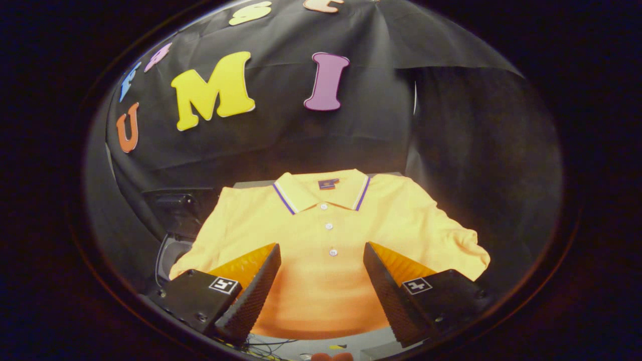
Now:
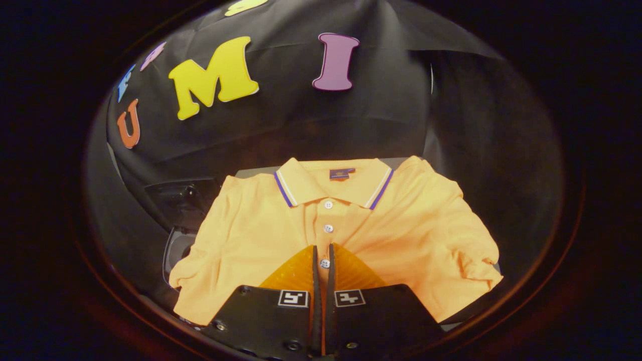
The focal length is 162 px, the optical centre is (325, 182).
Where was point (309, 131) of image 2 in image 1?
[299, 149]
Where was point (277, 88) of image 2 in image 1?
[271, 107]
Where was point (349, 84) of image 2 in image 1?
[337, 104]
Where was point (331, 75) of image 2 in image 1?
[322, 95]
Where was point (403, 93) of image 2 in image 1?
[387, 112]
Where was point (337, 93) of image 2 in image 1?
[326, 113]
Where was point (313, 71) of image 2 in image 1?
[305, 91]
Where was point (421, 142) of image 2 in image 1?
[403, 159]
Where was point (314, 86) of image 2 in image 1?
[305, 106]
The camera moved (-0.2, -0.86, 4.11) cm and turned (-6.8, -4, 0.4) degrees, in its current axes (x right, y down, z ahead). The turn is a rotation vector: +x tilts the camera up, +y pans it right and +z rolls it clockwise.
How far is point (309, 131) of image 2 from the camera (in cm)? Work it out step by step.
Match in image 1: (299, 149)
Lens distortion: too large to triangulate
Estimated depth ~ 56.3 cm
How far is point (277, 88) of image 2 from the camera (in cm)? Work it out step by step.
Match in image 1: (271, 107)
Lens distortion: too large to triangulate
Estimated depth ~ 43.1 cm
